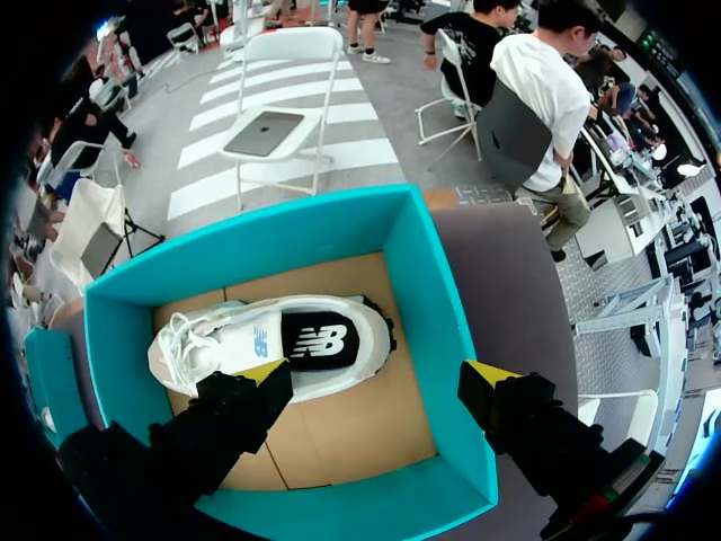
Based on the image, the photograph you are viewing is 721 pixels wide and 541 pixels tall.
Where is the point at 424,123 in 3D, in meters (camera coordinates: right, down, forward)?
(0.349, -1.135, 1.464)

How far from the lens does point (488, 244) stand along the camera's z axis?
33.8 cm

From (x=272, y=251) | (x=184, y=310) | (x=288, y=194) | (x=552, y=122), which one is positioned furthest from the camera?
(x=288, y=194)

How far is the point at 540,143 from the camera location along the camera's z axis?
1.721ft

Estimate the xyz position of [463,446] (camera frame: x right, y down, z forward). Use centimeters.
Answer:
(8.0, 15.7, 16.8)

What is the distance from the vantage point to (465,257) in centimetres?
32.6

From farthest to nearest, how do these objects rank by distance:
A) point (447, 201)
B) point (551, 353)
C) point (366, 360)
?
1. point (447, 201)
2. point (551, 353)
3. point (366, 360)

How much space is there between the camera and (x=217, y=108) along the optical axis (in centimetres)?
127.8

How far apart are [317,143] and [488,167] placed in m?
1.164

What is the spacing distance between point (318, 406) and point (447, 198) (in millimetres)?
1301

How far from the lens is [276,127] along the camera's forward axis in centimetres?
74.5

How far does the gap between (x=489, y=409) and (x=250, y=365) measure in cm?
16.3

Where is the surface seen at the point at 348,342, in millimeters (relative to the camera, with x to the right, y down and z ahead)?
(-27, 62, 222)

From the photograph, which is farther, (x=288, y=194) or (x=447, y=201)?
(x=447, y=201)

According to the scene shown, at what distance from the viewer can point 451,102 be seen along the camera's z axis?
1.520 m

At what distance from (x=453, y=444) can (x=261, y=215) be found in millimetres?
271

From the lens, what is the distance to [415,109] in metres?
1.489

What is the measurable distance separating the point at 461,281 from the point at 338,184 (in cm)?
105.1

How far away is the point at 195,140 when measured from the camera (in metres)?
1.174

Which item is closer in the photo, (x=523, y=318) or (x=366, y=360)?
(x=366, y=360)

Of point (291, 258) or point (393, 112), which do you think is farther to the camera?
point (393, 112)

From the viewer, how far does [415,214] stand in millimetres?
176

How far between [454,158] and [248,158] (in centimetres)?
126.8
